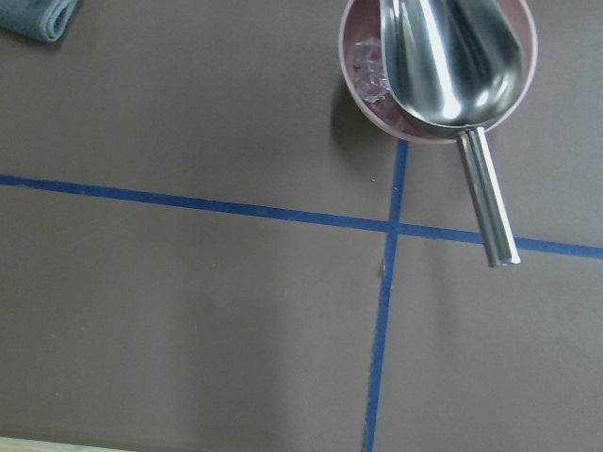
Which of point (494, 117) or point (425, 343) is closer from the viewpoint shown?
point (494, 117)

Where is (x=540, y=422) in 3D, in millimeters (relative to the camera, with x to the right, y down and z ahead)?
(213, 178, 390)

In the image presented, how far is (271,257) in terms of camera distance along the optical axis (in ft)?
1.305

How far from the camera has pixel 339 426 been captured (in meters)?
0.392

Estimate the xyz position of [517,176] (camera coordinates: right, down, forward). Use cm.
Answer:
(19.6, -4.4, 39.6)

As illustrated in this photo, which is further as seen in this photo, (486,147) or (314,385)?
(314,385)

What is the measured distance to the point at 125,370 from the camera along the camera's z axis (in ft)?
1.307

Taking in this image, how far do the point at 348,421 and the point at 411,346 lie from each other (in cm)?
8.9

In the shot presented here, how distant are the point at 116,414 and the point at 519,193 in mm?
419

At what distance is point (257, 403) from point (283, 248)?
5.61 inches

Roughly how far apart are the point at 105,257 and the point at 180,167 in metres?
0.108

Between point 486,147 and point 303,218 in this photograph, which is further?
point 303,218

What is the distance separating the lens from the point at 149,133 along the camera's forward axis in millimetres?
403

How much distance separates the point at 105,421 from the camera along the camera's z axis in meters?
0.397

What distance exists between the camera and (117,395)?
0.398 m

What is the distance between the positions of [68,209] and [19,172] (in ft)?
0.192

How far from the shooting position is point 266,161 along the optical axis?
40.0 cm

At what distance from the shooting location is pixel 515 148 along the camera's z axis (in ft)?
1.301

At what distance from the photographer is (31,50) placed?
16.07 inches

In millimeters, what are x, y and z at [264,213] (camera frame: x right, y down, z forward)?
(-35, -10, 399)

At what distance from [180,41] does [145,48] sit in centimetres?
3.3
